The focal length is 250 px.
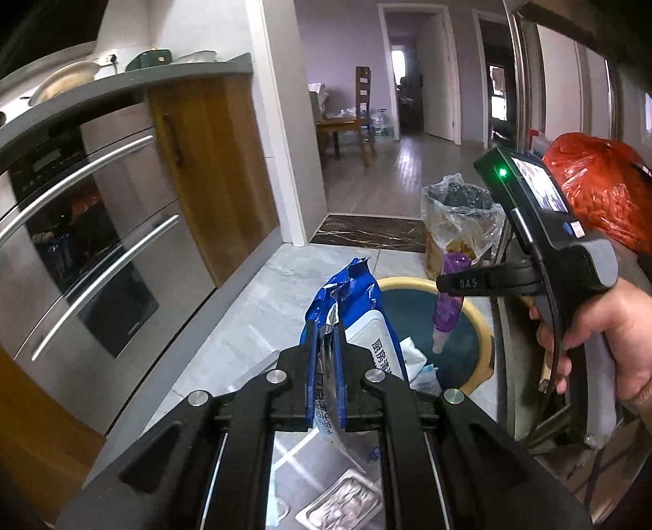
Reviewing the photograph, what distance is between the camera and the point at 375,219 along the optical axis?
47.10 inches

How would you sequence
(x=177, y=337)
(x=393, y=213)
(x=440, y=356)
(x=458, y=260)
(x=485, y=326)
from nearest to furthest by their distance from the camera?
1. (x=458, y=260)
2. (x=485, y=326)
3. (x=440, y=356)
4. (x=177, y=337)
5. (x=393, y=213)

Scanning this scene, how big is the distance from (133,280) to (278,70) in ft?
2.665

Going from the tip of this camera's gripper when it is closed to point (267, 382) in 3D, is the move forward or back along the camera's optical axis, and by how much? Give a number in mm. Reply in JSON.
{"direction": "back", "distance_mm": 53}

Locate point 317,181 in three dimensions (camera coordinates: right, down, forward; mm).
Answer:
(-24, -404, 1125)

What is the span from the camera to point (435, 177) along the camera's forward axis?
1.663 metres

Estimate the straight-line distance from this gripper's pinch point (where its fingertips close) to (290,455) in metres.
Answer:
0.248

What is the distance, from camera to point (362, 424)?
66 mm

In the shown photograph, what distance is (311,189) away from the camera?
108.3cm

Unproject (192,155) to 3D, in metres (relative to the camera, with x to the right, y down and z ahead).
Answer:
(-0.359, -0.310, 0.578)

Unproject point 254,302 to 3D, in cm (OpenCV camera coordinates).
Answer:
(-23.7, 11.9, 84.3)

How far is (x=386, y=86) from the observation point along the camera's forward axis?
2.524 m

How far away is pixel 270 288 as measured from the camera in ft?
2.930

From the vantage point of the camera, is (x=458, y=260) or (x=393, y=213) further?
(x=393, y=213)

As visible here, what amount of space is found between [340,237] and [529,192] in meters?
1.006

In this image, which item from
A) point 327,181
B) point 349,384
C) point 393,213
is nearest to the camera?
point 349,384

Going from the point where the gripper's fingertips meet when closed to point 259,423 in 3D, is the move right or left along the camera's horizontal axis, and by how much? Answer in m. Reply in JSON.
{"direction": "left", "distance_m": 0.017}

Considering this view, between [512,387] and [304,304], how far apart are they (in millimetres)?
649

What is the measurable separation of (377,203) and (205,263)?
996mm

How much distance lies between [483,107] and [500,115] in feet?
3.413

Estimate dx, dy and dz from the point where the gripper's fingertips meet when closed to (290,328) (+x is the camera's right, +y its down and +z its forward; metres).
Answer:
(-0.097, 0.147, 0.606)

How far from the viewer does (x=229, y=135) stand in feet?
2.283

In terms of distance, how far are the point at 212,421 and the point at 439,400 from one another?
0.242ft

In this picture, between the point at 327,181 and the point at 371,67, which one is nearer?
the point at 327,181

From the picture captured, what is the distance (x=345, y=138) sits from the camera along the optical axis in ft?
9.123

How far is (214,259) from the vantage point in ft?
2.400

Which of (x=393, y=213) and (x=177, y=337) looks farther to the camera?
(x=393, y=213)
